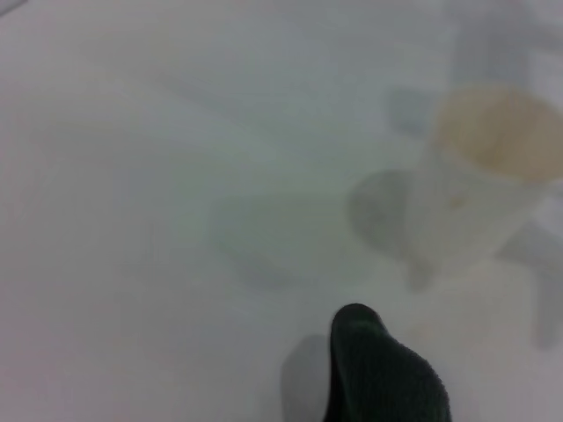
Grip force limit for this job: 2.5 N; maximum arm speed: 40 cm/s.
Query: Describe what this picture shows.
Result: A blurry view of a pale surface with a whitish, cup-like object on the right, some soft shadows, and a dark gripper finger at the bottom.
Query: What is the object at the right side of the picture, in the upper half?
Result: It looks like a pale, blurry cup with a tan top.
Query: how far is the paper cup at x=479, y=176 from the spot at pixel x=421, y=305 in real life
Measure in cm. No need to be exact.
Result: 8
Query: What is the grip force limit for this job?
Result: The grip force limit is 2.5 N.
